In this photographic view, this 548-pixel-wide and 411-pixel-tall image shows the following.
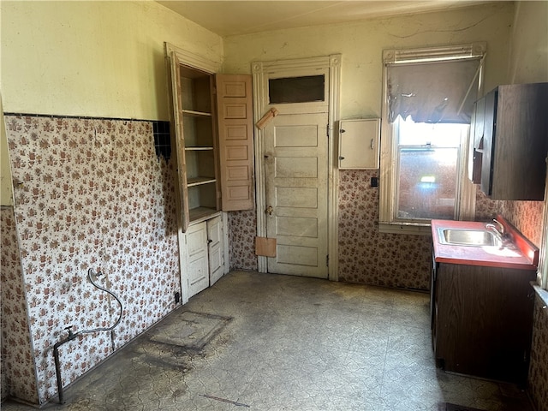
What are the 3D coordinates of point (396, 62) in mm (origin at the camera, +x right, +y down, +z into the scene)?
(1237, -1444, 3605)

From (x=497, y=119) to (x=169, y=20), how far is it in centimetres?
284

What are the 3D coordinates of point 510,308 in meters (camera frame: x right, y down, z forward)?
(1.55, 0.67, 2.34)

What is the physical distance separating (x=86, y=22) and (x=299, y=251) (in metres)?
3.04

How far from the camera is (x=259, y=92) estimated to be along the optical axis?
4141 mm

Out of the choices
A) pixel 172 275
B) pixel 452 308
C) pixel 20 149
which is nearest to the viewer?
pixel 20 149

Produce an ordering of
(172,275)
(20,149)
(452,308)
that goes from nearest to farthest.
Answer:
(20,149) → (452,308) → (172,275)

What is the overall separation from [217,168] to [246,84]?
1.01 metres

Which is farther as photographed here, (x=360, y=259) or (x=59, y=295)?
(x=360, y=259)

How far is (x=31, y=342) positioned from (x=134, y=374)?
28.1 inches

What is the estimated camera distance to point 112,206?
2.74m

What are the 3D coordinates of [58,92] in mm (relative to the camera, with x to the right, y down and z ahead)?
(-1376, -720, 2289)

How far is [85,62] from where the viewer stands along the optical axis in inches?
97.3

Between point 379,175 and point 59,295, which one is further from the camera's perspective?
point 379,175

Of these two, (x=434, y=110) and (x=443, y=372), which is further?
(x=434, y=110)

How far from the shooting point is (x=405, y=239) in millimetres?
3850

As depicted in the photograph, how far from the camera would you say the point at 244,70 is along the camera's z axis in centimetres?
418

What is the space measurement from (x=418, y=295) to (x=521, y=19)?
105 inches

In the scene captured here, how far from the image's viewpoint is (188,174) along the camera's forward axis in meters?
4.12

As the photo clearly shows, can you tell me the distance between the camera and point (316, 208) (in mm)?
4160

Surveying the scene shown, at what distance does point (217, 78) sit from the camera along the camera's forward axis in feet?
12.9

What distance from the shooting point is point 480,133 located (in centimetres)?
267

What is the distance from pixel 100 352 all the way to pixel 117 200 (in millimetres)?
1143
